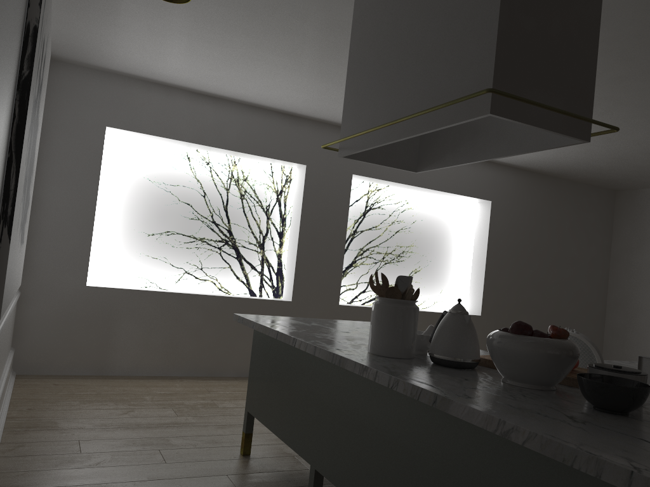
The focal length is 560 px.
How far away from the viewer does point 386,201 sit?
606cm

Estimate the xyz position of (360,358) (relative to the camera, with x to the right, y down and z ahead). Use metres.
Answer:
(0.12, 0.39, 1.91)

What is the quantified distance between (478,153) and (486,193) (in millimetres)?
4168

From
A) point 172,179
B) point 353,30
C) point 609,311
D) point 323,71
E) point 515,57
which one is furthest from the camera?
point 609,311

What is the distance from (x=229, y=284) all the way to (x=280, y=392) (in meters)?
2.82

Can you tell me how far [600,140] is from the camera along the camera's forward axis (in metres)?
4.88

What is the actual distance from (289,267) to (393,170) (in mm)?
1437

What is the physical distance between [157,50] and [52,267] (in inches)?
71.2

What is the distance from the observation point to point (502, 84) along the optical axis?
5.13 ft

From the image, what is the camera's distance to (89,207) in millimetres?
4375

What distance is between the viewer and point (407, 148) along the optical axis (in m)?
2.49

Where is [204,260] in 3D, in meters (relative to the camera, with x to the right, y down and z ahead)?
(-1.11, 0.16, 5.19)

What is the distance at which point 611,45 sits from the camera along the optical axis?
304 cm

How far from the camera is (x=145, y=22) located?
3386mm

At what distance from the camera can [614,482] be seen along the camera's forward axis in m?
0.99

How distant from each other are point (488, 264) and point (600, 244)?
1.82 meters

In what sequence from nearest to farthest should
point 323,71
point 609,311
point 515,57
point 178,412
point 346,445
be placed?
1. point 515,57
2. point 346,445
3. point 178,412
4. point 323,71
5. point 609,311

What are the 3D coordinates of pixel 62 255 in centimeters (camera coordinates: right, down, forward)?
(-200, 9, 429)

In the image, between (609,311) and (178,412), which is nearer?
(178,412)

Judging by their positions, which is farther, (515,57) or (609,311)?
(609,311)

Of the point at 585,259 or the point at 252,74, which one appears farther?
the point at 585,259

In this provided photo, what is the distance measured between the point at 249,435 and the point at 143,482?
63cm

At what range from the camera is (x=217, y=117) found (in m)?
4.82
